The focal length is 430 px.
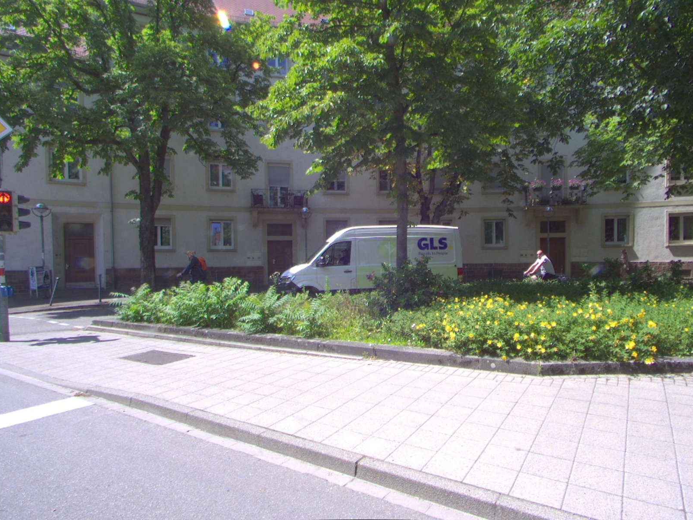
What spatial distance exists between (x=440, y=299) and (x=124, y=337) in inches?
256

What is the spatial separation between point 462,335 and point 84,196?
20.8 metres

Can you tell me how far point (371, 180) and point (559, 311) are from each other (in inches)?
758

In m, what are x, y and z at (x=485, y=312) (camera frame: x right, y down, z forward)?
(1.93, 0.70, 5.80)

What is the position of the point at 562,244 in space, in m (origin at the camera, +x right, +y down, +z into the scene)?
(12.12, -0.86, 23.33)

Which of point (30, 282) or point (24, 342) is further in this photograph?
point (30, 282)

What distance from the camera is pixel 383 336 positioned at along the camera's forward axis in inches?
259

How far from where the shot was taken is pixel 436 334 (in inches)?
228

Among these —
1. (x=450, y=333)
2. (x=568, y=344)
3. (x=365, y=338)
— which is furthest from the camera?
(x=365, y=338)

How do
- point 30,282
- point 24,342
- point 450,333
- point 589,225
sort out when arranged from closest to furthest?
point 450,333
point 24,342
point 30,282
point 589,225

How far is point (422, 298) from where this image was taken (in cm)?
722

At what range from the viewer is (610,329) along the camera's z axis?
15.5ft

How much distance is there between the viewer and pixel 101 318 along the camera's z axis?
12.2 metres

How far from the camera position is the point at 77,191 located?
67.0 feet

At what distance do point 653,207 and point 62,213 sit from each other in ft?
96.2

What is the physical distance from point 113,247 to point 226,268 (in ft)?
17.4

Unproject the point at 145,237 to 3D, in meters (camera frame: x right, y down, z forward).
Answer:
(-8.43, -0.89, 18.30)

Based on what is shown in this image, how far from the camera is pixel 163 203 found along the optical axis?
861 inches

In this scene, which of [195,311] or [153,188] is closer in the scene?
[195,311]

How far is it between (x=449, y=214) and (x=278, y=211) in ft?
29.5

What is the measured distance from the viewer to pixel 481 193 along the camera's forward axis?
2394 cm

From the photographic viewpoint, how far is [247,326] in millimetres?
7809

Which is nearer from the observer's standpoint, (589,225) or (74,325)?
(74,325)
